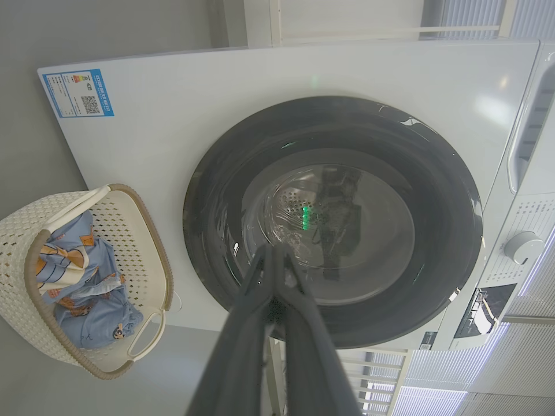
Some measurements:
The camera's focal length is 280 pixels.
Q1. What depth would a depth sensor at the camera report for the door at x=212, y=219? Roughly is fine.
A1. ~46 centimeters

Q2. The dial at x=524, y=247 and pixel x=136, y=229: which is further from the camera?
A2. pixel x=136, y=229

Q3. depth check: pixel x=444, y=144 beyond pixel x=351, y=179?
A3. no

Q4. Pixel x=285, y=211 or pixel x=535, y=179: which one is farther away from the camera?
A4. pixel x=285, y=211

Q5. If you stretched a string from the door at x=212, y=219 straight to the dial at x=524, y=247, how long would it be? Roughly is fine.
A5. ~48 centimeters

